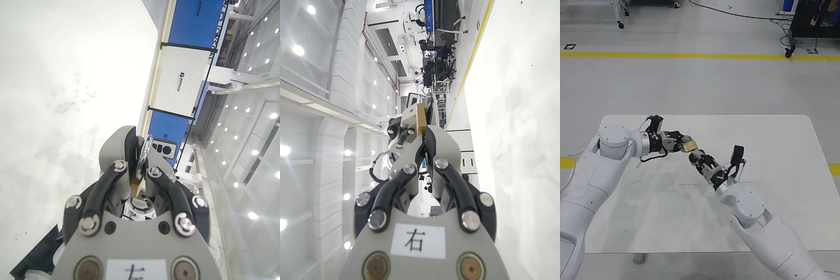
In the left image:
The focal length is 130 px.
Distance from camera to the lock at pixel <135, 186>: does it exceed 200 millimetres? no
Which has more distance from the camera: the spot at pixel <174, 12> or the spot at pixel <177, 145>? It would be the spot at pixel <174, 12>.
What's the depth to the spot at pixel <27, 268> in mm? Its depth is about 543 millimetres.
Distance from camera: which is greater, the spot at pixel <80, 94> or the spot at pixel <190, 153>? The farther one is the spot at pixel <190, 153>.
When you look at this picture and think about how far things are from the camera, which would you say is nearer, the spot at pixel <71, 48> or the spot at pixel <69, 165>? The spot at pixel <71, 48>, I think.
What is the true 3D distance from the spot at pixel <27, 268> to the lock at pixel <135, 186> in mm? 915 millimetres
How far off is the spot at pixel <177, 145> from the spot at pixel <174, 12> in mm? That's roughly 3488 millimetres.
